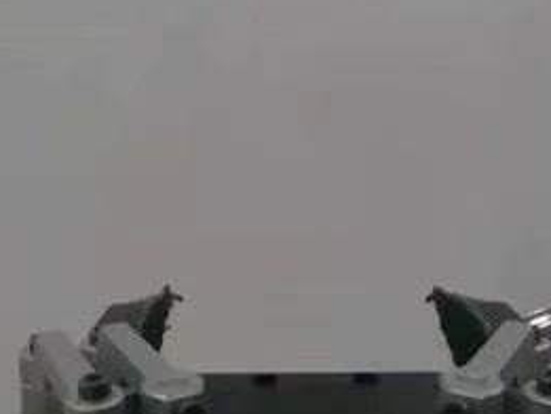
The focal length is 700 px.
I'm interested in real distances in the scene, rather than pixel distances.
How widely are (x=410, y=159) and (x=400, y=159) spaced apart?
1.0cm

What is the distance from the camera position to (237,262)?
639 mm

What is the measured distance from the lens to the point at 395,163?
0.650 metres

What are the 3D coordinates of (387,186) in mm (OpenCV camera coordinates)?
(104, -20, 650)

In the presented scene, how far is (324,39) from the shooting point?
2.100 ft

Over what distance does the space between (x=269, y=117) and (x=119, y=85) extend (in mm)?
140

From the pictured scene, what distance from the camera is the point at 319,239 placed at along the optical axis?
0.646 meters

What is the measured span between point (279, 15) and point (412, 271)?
0.267m

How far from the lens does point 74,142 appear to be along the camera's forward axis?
62.2 centimetres

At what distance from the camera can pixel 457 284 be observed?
658mm

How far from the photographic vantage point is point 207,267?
2.090 feet

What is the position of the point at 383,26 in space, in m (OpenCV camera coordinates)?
(0.102, -0.170, 0.645)

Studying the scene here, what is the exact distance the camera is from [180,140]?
2.068 feet

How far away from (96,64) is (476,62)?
14.04 inches

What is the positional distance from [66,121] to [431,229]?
1.148ft

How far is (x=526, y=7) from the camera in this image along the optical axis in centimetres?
66.0

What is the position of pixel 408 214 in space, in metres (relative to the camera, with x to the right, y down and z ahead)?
(0.124, 0.006, 0.653)

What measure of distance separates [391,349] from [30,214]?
350 mm
